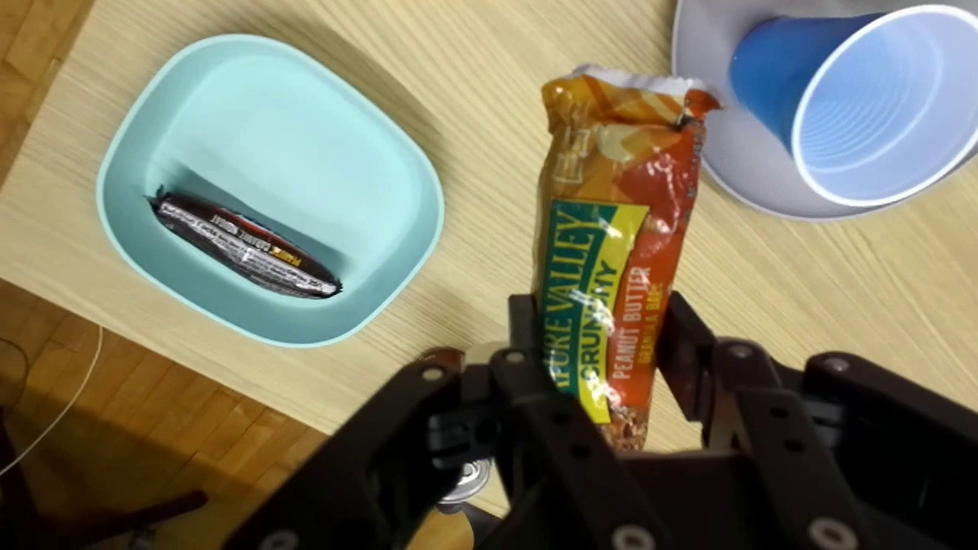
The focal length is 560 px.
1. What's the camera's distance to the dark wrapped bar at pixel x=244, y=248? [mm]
358
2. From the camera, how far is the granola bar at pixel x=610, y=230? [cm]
13.7
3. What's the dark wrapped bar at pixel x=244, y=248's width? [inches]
1.3
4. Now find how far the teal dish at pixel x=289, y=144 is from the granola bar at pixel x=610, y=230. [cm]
28.0
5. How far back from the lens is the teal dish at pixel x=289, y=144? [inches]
14.0
